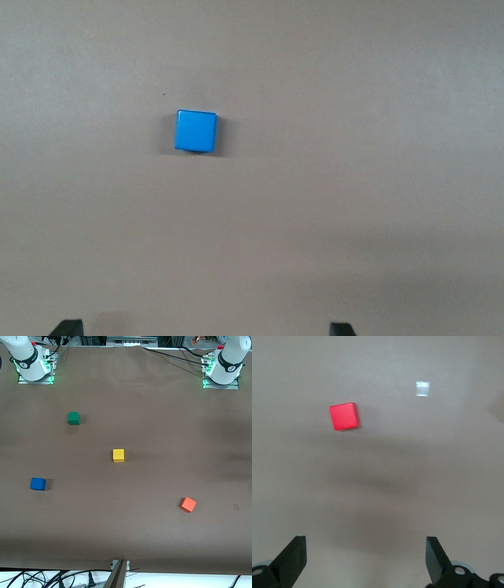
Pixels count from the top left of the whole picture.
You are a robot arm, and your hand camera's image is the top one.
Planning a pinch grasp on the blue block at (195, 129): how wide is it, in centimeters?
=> Roughly 5.4 centimeters.
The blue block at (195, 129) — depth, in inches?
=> Roughly 20.7 inches.
